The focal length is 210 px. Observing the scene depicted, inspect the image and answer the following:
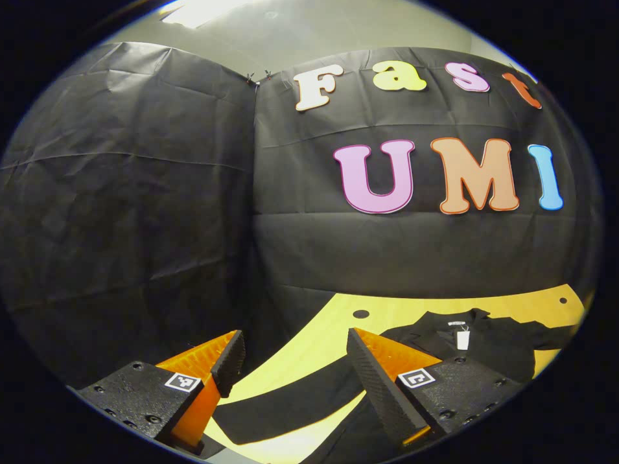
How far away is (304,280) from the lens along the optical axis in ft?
2.765

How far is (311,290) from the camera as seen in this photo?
83.2 centimetres

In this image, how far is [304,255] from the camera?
2.731 feet

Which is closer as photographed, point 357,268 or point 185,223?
point 185,223

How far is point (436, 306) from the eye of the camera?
0.548 metres

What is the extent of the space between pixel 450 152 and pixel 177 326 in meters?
1.106

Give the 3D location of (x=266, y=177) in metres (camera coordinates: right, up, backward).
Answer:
(-0.196, 0.290, -0.910)

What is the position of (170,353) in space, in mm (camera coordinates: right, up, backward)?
(-411, -420, -406)

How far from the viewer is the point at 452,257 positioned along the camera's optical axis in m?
0.587

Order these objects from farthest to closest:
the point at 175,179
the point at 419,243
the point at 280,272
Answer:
the point at 280,272
the point at 419,243
the point at 175,179

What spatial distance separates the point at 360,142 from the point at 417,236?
0.443 metres

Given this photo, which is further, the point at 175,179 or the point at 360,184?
the point at 360,184

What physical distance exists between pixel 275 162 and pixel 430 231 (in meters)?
0.732

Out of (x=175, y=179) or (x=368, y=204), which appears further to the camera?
(x=368, y=204)

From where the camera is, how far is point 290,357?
1.281 feet

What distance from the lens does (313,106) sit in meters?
0.788

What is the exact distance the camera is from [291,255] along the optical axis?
85.8 centimetres

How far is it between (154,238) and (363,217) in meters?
0.683

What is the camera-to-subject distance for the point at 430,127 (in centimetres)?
56.5

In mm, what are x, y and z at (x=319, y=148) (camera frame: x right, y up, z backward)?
(48, 392, -784)

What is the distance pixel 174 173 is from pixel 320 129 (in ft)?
1.996

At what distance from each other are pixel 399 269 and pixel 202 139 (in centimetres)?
91.8

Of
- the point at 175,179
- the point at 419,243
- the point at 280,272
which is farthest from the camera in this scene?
the point at 280,272
